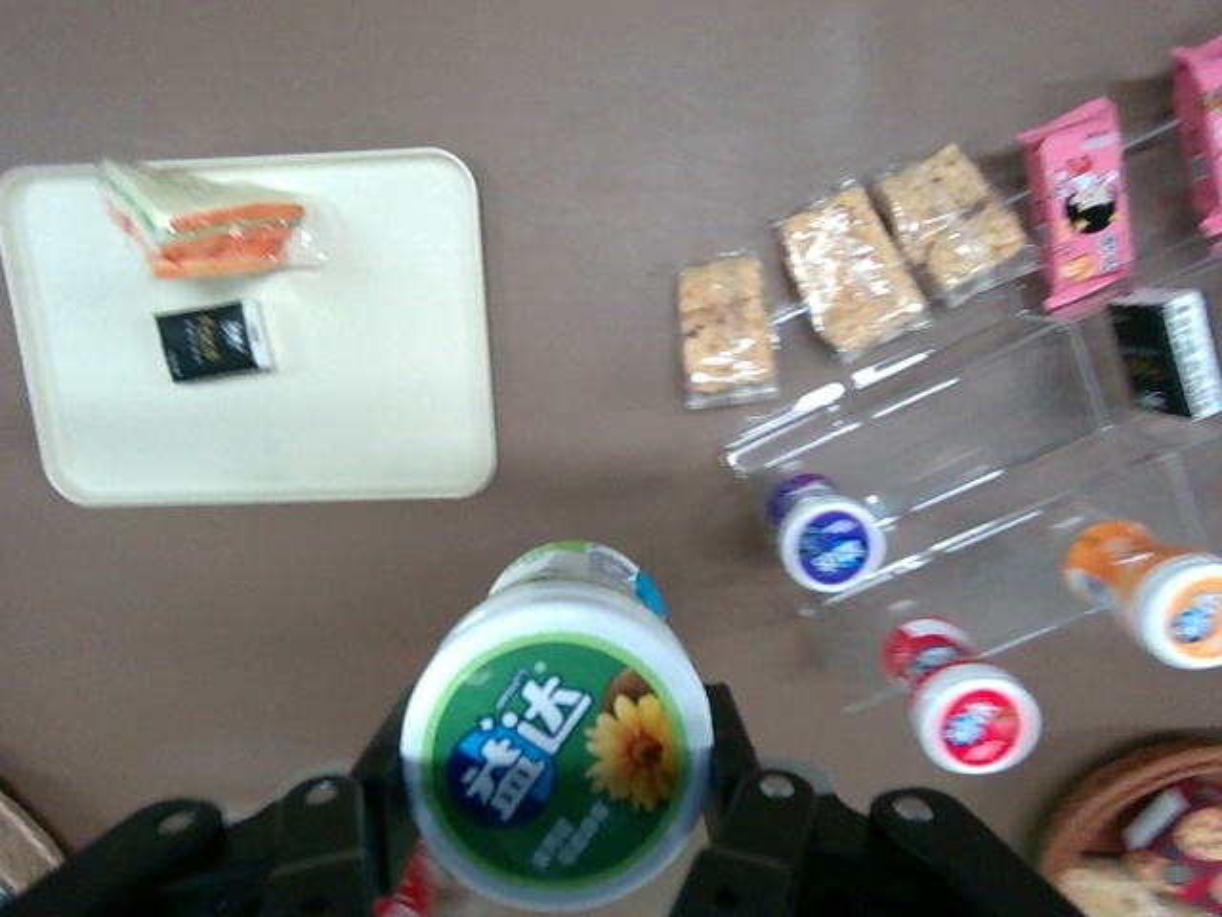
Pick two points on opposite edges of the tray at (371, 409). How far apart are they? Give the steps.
Real size ~ 38.3 cm
Opposite edges: (20, 342), (485, 320)
Apparent size = sqrt((485 - 20)**2 + (342 - 320)**2) = 466 px
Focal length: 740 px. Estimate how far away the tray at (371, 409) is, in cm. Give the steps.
Distance = focal length * real size / apparent size = 740 * 38.3 / 466 = 60.8 cm
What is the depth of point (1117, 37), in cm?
51.0
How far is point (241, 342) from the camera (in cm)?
55.7
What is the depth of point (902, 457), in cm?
56.9
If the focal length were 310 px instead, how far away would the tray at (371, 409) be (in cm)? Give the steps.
Distance = focal length * real size / apparent size = 310 * 38.3 / 466 = 25.5 cm
